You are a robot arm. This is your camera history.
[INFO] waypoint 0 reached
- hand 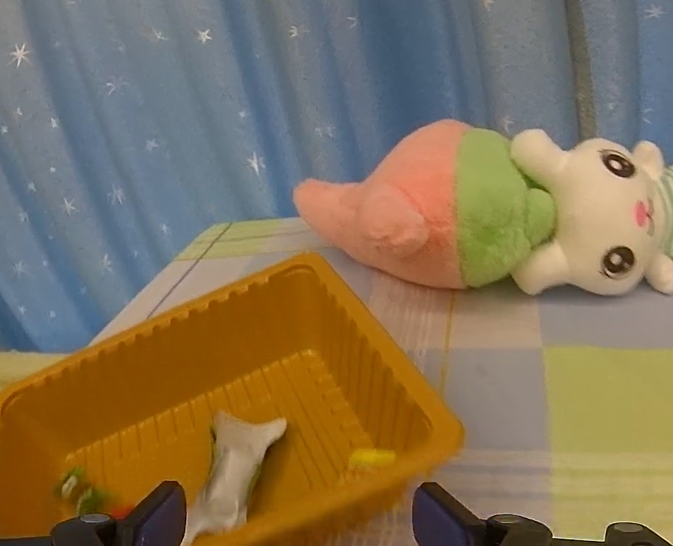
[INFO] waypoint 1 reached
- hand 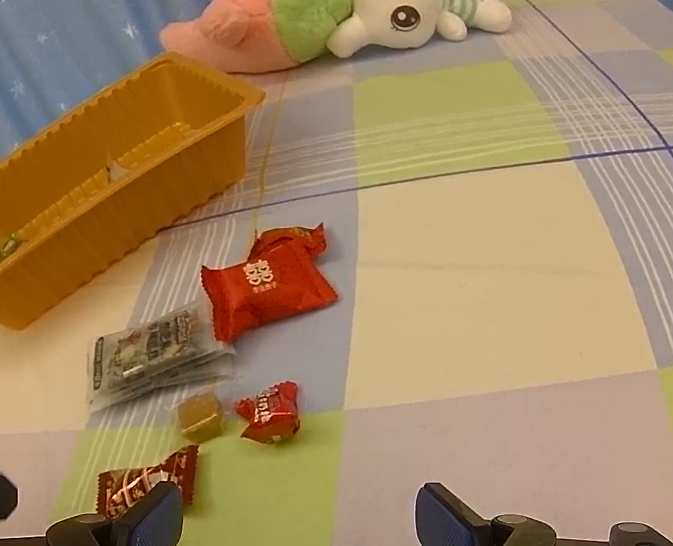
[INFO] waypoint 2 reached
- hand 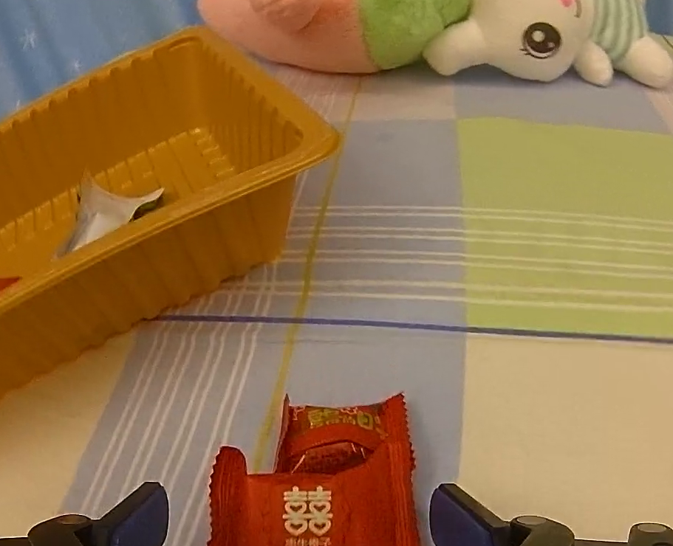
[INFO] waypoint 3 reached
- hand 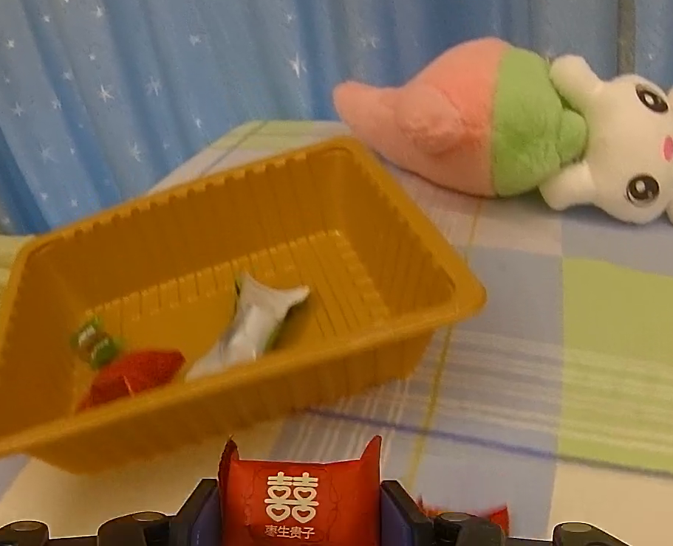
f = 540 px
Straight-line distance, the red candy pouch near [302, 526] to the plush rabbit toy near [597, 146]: 0.382 meters.
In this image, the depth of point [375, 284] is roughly 0.367 meters.
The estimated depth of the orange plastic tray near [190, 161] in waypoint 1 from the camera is 0.368 meters.
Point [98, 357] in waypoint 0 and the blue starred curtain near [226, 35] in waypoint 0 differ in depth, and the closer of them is point [98, 357] in waypoint 0.
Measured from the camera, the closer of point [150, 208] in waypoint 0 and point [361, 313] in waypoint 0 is point [361, 313] in waypoint 0.
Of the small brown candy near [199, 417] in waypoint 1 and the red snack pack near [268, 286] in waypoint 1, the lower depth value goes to the small brown candy.
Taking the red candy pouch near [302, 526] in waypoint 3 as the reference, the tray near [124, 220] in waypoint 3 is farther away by 0.270 meters.
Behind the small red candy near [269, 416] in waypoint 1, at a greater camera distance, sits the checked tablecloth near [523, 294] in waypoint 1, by 0.040 meters.
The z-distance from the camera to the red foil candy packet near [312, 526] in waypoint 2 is 0.144 meters.
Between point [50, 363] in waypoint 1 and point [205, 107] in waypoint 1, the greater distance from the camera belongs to point [205, 107] in waypoint 1.
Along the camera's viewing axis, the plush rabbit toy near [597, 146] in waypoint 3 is 0.392 meters out.
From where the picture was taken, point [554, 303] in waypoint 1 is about 0.259 meters away.
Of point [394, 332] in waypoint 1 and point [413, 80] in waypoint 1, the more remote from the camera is point [413, 80] in waypoint 1.
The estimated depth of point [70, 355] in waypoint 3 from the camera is 0.360 meters.
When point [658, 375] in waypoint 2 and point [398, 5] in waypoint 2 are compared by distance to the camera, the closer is point [658, 375] in waypoint 2.
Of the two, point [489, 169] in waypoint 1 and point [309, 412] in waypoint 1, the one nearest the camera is point [309, 412] in waypoint 1.
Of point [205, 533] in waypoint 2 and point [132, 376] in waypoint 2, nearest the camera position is point [205, 533] in waypoint 2.
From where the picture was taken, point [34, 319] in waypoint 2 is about 0.203 meters away.
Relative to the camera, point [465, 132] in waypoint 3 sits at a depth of 0.399 meters.
